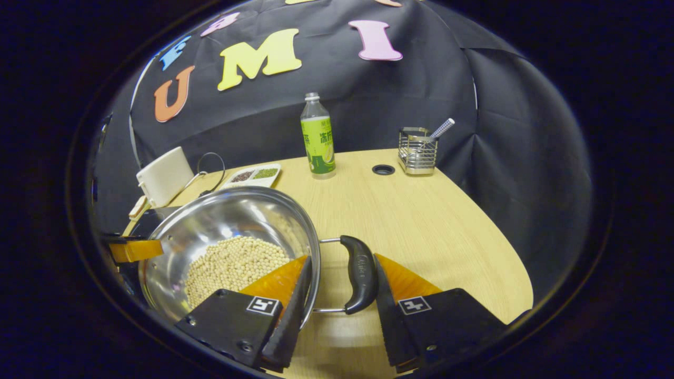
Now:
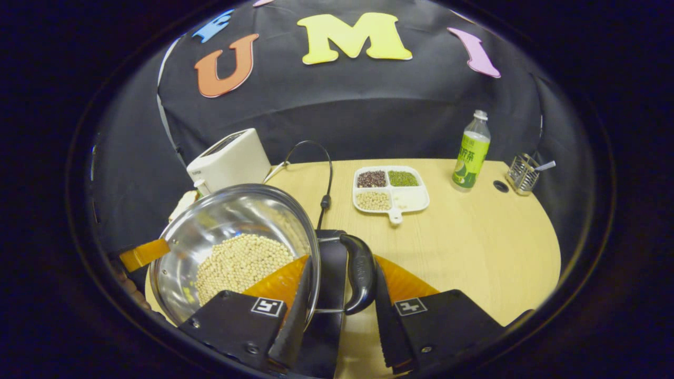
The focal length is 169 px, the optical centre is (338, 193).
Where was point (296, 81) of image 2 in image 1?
[213, 105]
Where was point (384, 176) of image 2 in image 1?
[252, 173]
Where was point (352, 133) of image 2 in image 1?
[253, 143]
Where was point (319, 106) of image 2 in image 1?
[228, 124]
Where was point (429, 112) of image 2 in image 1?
hidden
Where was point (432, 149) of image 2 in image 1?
hidden
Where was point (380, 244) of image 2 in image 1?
hidden
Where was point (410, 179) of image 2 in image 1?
[271, 173]
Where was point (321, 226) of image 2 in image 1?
hidden
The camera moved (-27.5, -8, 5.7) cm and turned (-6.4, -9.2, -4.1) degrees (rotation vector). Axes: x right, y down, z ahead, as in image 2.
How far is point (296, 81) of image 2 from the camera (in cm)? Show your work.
Match in image 1: (213, 105)
Lens distortion: too large to triangulate
Depth by eye ~ 43.4 cm
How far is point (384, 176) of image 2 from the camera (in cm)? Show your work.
Match in image 1: (252, 173)
Lens distortion: too large to triangulate
Depth by eye ~ 39.4 cm
